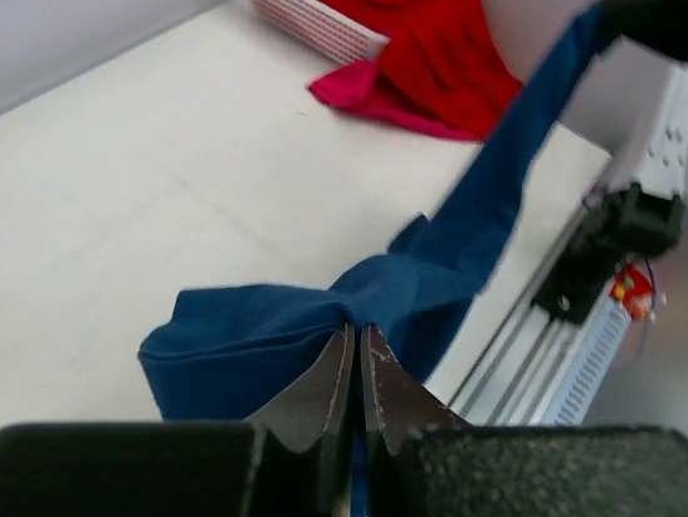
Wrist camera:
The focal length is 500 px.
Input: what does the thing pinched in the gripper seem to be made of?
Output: soft fabric
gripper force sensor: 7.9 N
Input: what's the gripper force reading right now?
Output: 7.9 N
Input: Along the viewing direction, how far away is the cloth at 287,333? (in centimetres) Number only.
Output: 15.3
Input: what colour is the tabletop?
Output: white or off-white
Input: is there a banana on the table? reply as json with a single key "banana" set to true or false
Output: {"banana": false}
